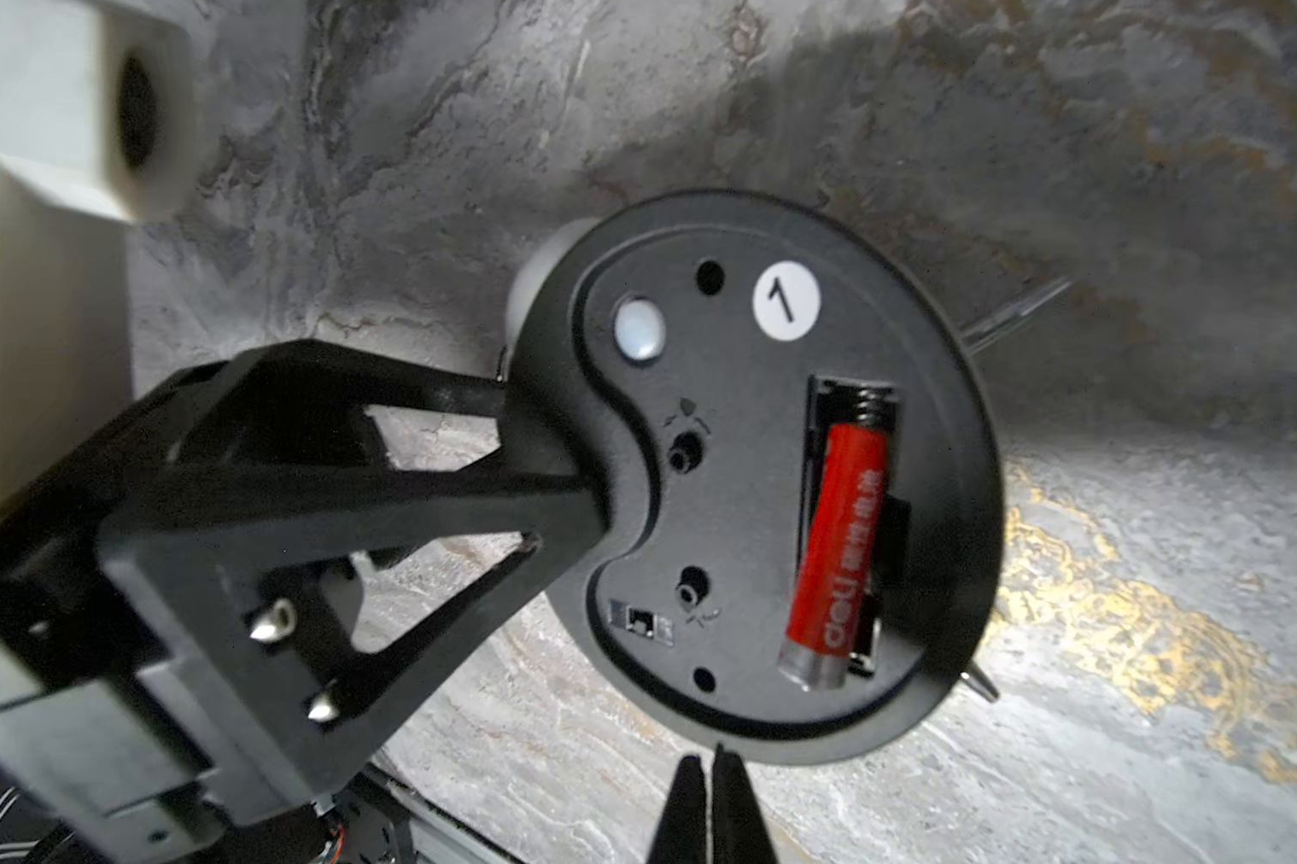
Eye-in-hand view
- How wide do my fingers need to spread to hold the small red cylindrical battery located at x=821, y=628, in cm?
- 1.1 centimetres
